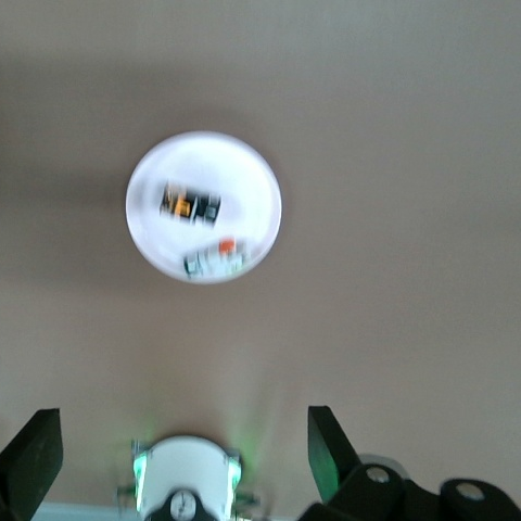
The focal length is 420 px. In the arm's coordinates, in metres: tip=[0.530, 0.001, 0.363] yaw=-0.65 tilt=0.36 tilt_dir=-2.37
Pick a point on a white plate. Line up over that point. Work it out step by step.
White plate: pixel (203, 162)
Going straight down, the gripper lands at: (215, 170)
Gap right in the picture ≈ -0.014 m
Gap up in the picture ≈ 0.010 m
Picture right, in the arm's axes = (cos(yaw), sin(yaw)) = (cos(-0.65), sin(-0.65)) = (0.796, -0.605)
Picture up, in the arm's axes = (-sin(yaw), cos(yaw)) = (0.605, 0.796)
Move = gap right × picture right + gap up × picture up = -0.014 × (0.796, -0.605) + 0.010 × (0.605, 0.796) = (-0.005, 0.016) m
New position = tip + move = (0.530, 0.001) + (-0.005, 0.016) = (0.525, 0.017) m
Distance to move = √((-0.005)² + 0.016²) = 0.017 m
Lined up already (within 0.02 m)? 0.017 < 0.02, so yes
